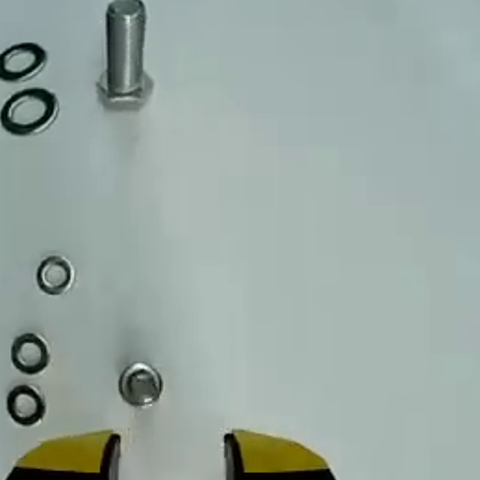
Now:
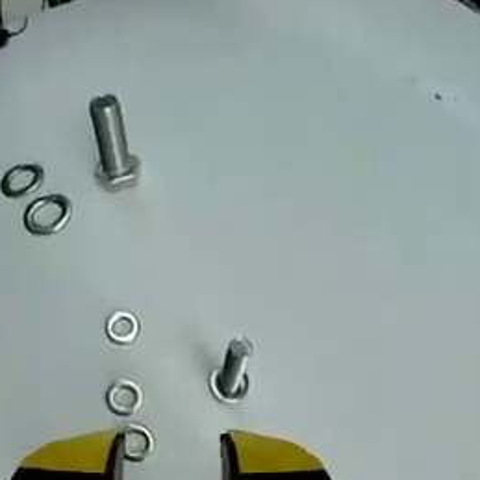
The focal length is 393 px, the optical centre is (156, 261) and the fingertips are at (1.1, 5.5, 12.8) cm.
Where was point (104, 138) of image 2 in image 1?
[116, 47]
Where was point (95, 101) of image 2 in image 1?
[117, 3]
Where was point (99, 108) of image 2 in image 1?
[118, 13]
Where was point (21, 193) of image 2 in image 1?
[14, 78]
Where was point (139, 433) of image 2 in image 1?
[32, 394]
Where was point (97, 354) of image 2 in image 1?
[20, 295]
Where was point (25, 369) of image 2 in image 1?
out of view
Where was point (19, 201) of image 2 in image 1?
[8, 86]
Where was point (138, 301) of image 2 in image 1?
[88, 248]
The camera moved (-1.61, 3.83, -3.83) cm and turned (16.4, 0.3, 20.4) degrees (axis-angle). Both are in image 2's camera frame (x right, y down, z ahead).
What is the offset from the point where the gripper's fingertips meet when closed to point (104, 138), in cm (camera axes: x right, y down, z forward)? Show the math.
In image 1: (116, 47)
Lens distortion: too large to triangulate
Depth ≈ 24.2 cm
Right of the camera ≈ -3.4 cm
Down from the camera ≈ -7.9 cm
From the fingertips = (right, down, depth) - fingertips = (-3.4, -7.9, 24.2) - (1.1, 5.5, 12.8) = (-4.5, -13.4, 11.4) cm
Between the fingers? no
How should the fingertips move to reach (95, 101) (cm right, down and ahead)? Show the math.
In image 1: (117, 3)
Lens distortion: too large to triangulate
Depth ≈ 22.8 cm
Right of the camera ≈ -3.8 cm
Down from the camera ≈ -10.0 cm
From the fingertips = (right, down, depth) - fingertips = (-3.8, -10.0, 22.8) - (1.1, 5.5, 12.8) = (-4.9, -15.5, 10.0) cm
Between the fingers? no
